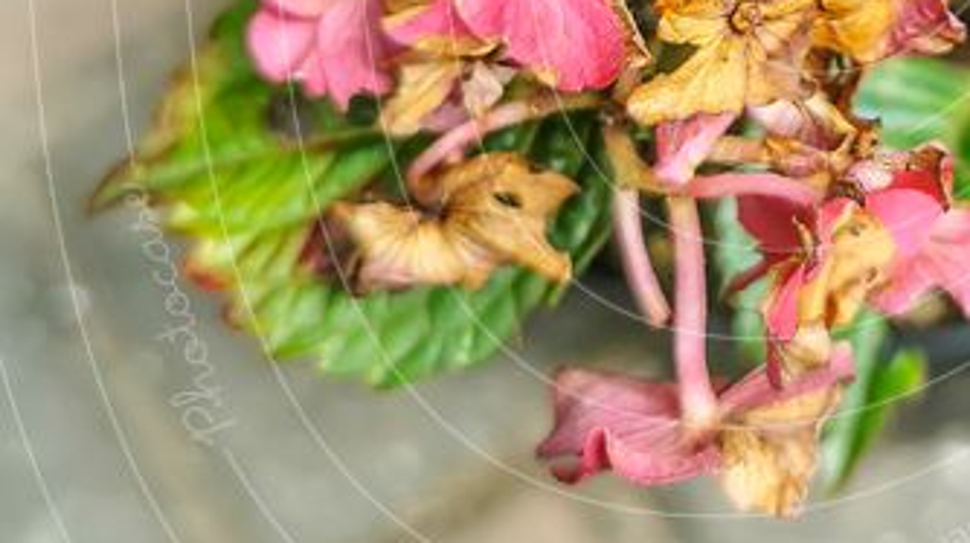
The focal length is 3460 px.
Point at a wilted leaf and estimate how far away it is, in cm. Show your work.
Position in the image: (297, 242)
Opposite edges: (140, 149), (547, 300)
Apparent size = √((547 − 140)² + (300 − 149)²) = 434 px
True size ≈ 7.3 cm
Distance from the camera = focal length × true size / apparent size = 3460 × 7.3 / 434 = 58.2 cm
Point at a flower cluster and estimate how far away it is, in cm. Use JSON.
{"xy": [654, 68], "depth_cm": 53.5}
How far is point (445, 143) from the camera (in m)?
0.53
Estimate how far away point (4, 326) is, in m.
0.70
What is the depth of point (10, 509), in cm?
68.4
